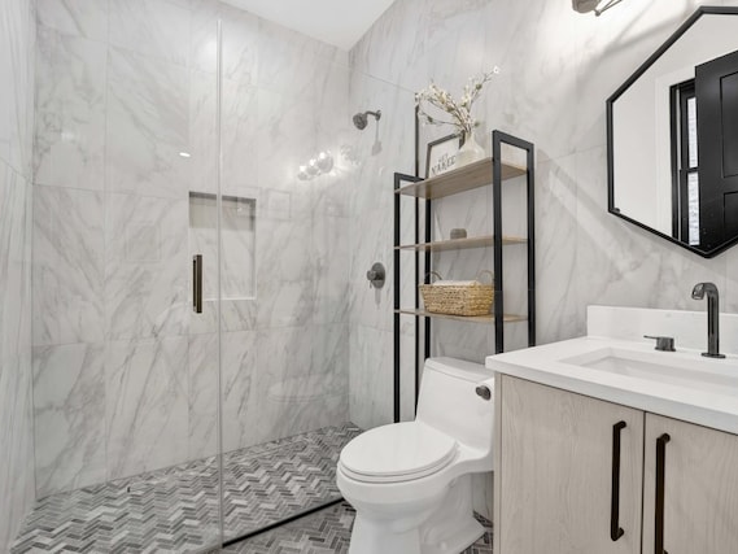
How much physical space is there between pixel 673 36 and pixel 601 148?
1.17 ft

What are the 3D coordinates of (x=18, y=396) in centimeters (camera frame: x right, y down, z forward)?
(-137, 47, 156)

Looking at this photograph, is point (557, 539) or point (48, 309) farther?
point (48, 309)

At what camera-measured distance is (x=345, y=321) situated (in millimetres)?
2131

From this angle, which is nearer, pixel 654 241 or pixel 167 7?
pixel 654 241

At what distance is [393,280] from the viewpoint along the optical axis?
219 cm

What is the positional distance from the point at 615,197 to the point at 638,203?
0.07m

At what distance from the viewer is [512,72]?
1.64m

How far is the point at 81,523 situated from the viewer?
1.64 metres

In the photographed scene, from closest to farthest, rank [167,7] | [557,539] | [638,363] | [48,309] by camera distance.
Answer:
[557,539], [638,363], [48,309], [167,7]

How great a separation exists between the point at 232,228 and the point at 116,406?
100cm

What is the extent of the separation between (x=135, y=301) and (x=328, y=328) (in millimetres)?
944

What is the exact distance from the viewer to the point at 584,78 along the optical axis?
1389mm

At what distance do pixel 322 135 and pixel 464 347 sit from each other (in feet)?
4.30

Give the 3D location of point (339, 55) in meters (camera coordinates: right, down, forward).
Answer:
(-0.20, -1.53, 2.68)

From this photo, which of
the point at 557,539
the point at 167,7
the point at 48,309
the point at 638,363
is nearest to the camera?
the point at 557,539

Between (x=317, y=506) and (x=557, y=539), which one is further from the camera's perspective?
(x=317, y=506)

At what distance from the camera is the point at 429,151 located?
1993 millimetres

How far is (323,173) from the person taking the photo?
80.3 inches

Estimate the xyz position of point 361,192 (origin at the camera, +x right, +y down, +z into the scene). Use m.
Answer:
(-0.04, -0.48, 2.18)

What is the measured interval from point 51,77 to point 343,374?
6.23 ft

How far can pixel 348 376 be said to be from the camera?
214cm

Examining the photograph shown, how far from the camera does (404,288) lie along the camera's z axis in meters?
2.21
